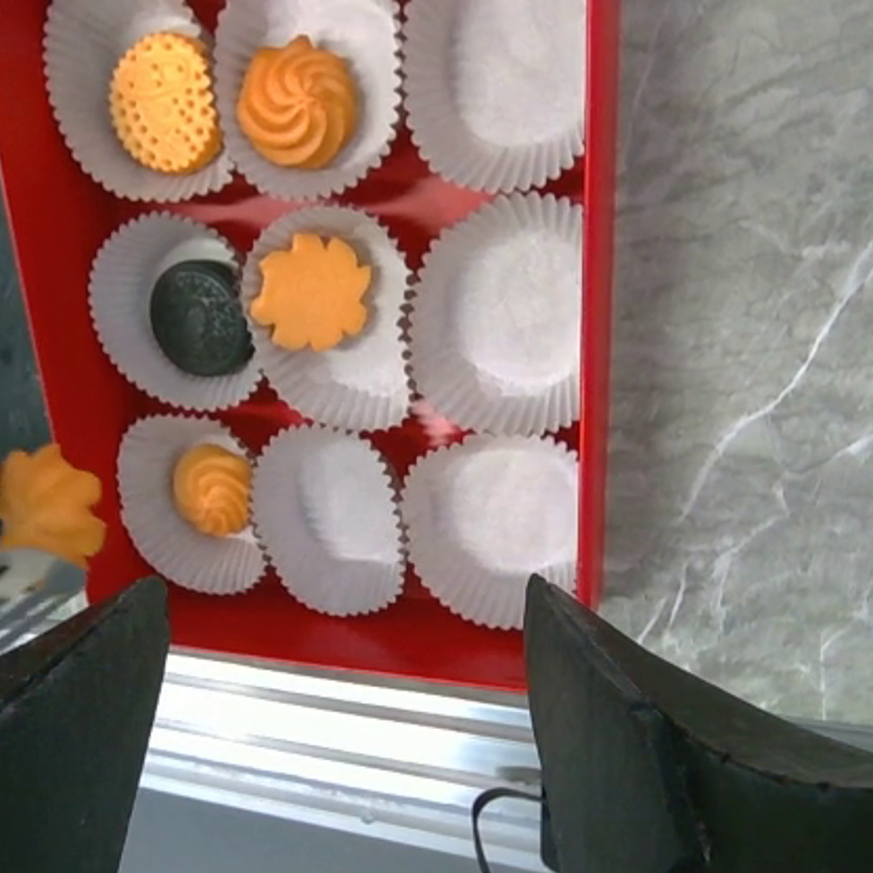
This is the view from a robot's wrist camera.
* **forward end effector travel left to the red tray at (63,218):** 0.195 m.
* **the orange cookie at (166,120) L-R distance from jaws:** Left: 0.072 m.
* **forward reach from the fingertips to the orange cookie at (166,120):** 0.219 m.
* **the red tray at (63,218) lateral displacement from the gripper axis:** Left: 0.111 m.
